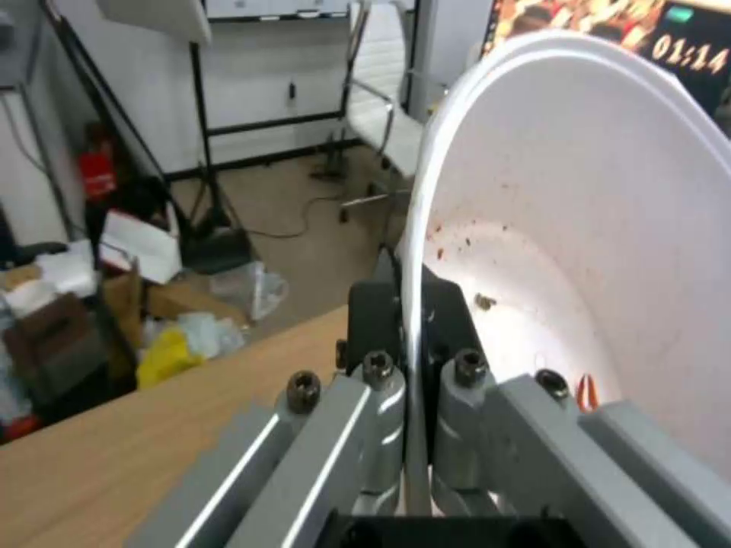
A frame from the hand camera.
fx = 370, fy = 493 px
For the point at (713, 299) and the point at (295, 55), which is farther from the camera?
The point at (295, 55)

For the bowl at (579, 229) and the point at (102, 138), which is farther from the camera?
The point at (102, 138)

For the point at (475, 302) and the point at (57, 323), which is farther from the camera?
The point at (57, 323)

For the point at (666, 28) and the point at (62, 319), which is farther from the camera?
The point at (666, 28)

